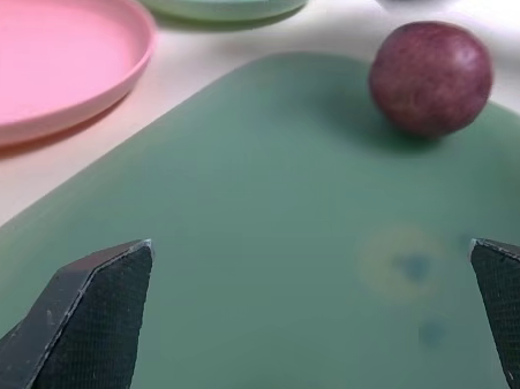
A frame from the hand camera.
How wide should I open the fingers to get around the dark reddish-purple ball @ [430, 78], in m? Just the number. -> 0.061
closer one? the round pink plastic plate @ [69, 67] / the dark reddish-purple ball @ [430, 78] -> dark reddish-purple ball
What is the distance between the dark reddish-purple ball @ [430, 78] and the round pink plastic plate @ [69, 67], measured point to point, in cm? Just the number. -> 22.1
